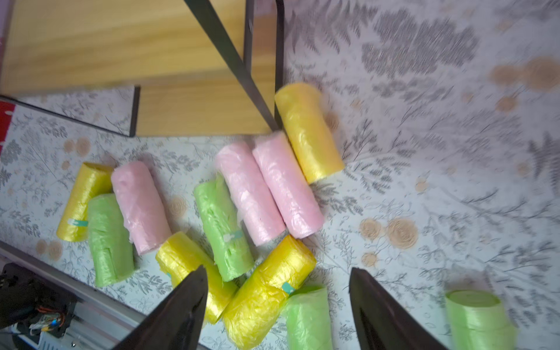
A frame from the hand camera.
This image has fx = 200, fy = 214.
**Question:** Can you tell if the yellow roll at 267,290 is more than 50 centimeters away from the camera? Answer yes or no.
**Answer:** no

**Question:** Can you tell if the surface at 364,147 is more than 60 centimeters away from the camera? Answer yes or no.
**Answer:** no

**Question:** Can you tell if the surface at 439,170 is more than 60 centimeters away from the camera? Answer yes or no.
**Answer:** no

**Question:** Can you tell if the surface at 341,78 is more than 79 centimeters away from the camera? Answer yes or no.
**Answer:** no

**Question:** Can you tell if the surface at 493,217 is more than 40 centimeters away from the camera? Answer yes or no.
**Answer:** no

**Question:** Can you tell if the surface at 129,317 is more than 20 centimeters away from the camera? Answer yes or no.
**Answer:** yes

